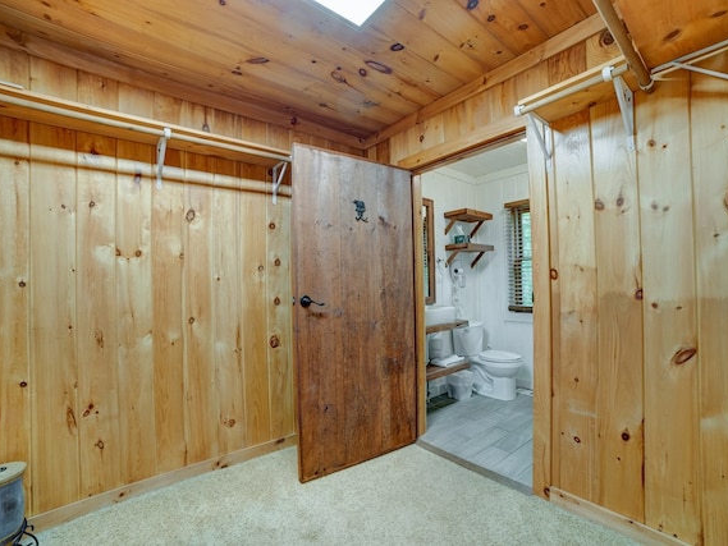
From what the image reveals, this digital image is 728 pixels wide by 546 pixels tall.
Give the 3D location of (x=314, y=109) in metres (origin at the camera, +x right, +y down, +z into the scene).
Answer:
(-0.34, -1.12, 2.34)

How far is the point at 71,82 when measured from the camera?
1737 mm

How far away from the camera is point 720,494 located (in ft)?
4.17

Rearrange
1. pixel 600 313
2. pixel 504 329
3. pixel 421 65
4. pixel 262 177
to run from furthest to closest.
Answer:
pixel 504 329 > pixel 262 177 > pixel 421 65 > pixel 600 313

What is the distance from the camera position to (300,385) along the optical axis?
1.96 m

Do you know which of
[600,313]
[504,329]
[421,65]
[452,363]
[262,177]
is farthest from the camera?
[504,329]

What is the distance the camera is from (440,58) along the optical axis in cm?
183

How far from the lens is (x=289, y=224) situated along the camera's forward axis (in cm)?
243

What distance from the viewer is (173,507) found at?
1.78 m

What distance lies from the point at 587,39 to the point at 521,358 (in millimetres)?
2595

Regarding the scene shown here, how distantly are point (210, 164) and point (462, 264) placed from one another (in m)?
2.84

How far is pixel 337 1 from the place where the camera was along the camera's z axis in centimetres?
138

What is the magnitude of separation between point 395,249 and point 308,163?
0.83 m

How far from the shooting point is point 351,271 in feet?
7.11

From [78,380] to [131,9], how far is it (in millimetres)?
1737

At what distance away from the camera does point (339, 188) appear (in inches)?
84.0

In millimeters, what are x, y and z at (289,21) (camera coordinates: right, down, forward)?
(-332, -1129, 1531)

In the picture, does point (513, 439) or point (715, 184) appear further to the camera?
point (513, 439)

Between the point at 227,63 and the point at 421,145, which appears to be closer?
the point at 227,63

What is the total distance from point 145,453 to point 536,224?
2.47 m

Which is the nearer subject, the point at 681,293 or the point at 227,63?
the point at 681,293

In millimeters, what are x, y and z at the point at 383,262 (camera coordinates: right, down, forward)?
(132, -69, 2324)

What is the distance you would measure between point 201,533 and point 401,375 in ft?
4.55
